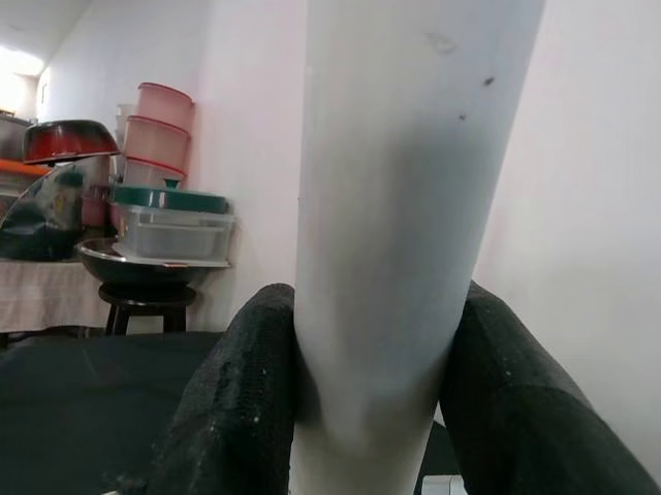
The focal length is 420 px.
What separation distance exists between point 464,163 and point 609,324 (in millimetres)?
577

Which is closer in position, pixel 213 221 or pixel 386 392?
pixel 386 392

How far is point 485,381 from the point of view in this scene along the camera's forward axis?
0.212 ft

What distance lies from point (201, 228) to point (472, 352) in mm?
1105

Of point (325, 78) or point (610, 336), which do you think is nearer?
point (325, 78)

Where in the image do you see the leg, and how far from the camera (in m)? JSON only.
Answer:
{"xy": [403, 205], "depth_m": 0.058}

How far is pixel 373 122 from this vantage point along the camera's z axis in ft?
0.186

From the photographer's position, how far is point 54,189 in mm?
1192

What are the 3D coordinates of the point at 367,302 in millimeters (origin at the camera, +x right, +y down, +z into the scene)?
(5, 8, 63)

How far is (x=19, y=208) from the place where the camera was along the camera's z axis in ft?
3.675

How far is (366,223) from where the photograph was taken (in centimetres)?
5.9

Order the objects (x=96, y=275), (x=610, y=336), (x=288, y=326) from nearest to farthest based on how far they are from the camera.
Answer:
1. (x=288, y=326)
2. (x=610, y=336)
3. (x=96, y=275)

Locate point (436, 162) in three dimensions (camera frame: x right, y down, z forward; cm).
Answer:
(1.4, -1.1, 5.7)

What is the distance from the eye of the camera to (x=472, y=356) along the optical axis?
7.0 centimetres

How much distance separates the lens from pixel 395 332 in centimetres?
6.5

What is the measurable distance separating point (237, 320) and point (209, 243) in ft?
3.617

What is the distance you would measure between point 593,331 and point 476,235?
57.4cm

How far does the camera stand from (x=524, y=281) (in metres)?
0.608
